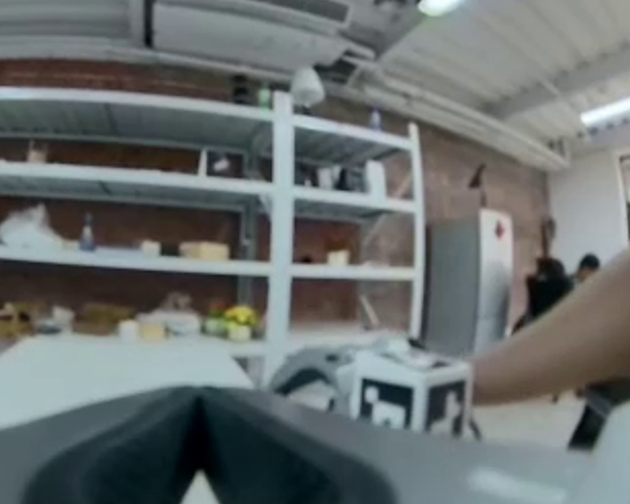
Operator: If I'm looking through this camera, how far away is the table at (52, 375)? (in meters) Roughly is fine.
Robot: That's 0.47m.
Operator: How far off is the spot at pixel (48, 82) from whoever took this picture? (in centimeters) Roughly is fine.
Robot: Close to 145cm.
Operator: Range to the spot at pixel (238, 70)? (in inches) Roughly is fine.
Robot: The depth is 81in.
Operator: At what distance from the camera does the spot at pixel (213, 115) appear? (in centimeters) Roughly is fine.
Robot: It's roughly 151cm from the lens.
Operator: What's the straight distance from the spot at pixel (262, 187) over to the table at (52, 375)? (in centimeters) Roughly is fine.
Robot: It's about 130cm.
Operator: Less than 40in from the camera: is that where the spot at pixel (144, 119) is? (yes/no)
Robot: no
